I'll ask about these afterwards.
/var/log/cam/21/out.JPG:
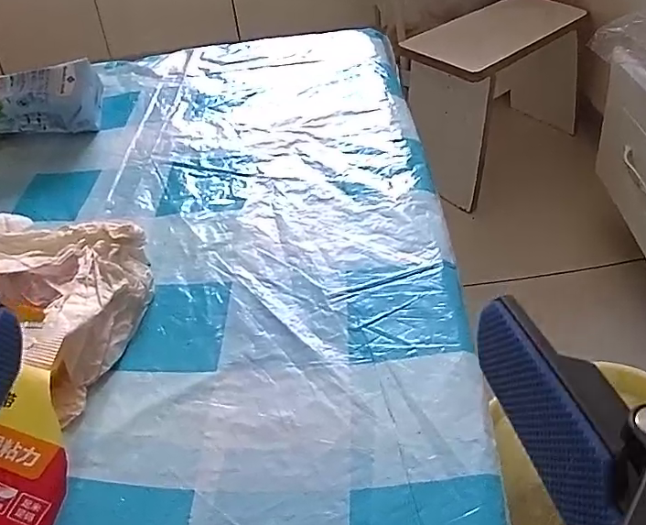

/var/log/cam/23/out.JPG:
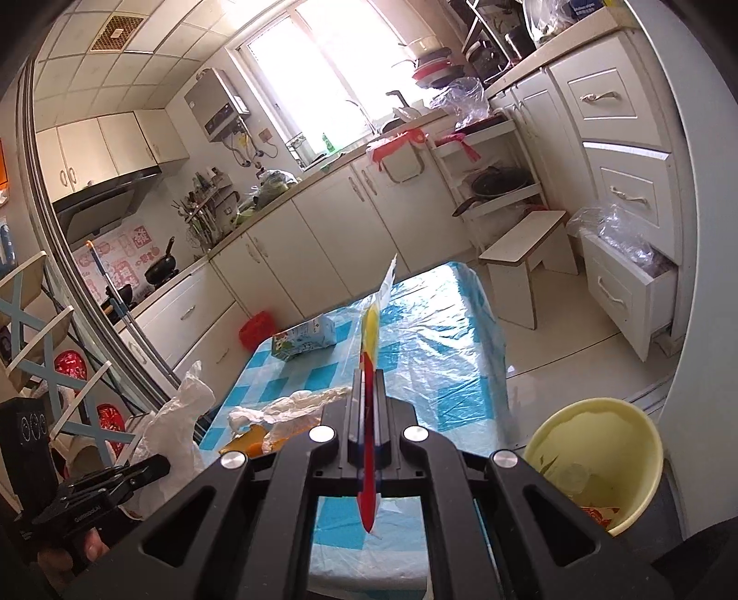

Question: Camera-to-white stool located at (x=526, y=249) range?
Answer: about 74.2 centimeters

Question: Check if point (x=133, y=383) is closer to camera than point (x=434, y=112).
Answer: yep

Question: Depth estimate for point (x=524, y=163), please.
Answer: about 97.0 centimeters

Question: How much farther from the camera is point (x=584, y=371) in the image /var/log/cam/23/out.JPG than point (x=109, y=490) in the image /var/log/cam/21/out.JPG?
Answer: 39.5 centimeters

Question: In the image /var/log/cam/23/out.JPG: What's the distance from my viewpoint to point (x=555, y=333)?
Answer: about 75.5 centimeters

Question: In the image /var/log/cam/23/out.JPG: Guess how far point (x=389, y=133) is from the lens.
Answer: about 112.3 centimeters

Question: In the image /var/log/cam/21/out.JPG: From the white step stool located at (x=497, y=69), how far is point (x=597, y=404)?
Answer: about 79.6 centimeters

